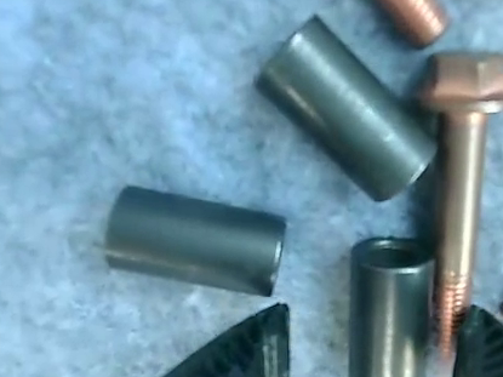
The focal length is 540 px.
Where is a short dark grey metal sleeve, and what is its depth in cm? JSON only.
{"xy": [318, 83], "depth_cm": 9.8}
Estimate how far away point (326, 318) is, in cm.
13.0
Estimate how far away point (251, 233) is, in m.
0.111
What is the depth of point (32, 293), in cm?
12.6
